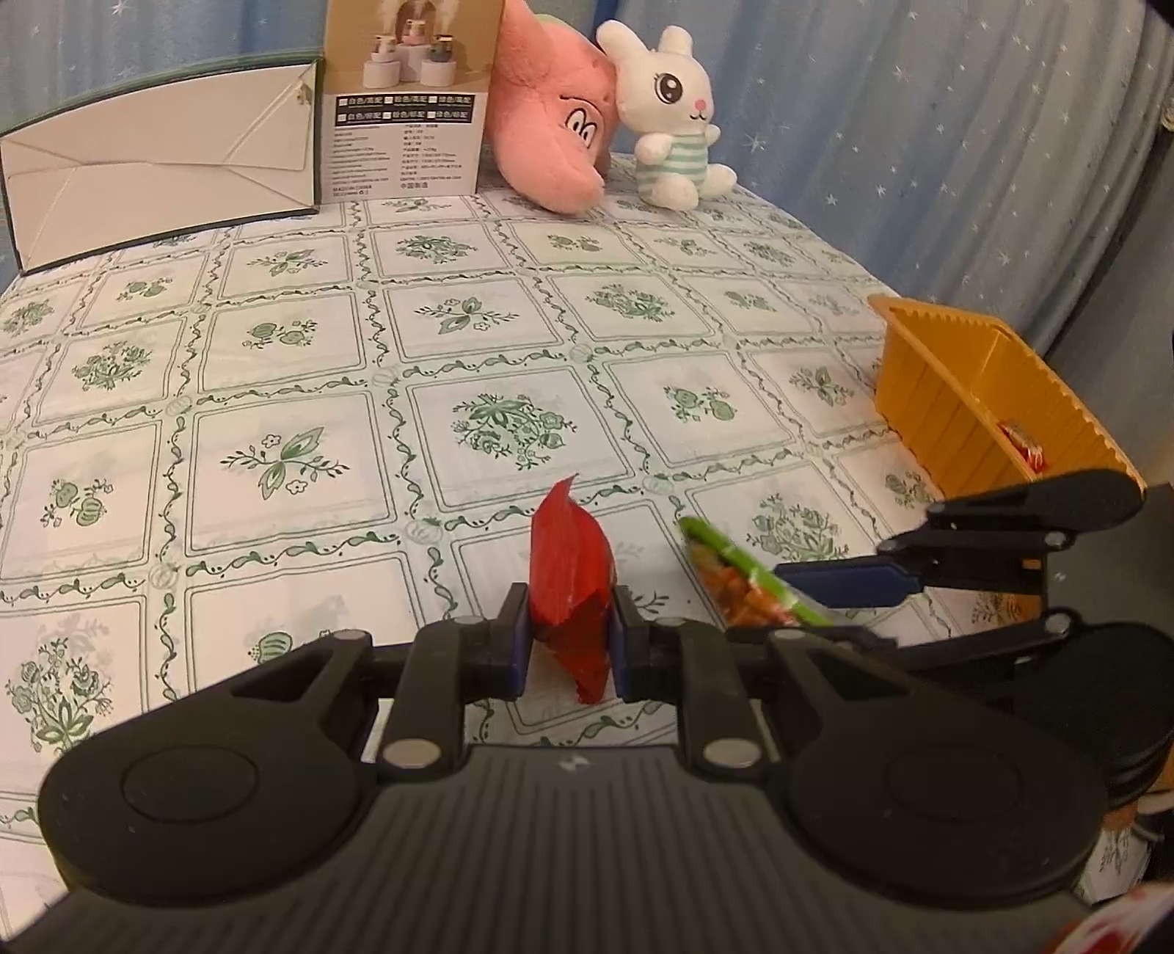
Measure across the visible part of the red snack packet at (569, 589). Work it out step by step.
Actual size ≈ 2.0 cm
Edges: (528, 588), (612, 591)
Apparent size = √((612 − 528)² + (591 − 588)²) = 84 px
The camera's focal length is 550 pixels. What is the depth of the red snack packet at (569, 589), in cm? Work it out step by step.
Depth = focal length × actual size ÷ apparent size = 550 × 2.0 ÷ 84 = 13.1 cm
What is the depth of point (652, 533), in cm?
21.2
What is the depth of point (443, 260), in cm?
32.3
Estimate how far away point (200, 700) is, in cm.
6.1
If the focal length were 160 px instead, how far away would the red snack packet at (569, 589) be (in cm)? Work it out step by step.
Depth = focal length × actual size ÷ apparent size = 160 × 2.0 ÷ 84 = 3.8 cm
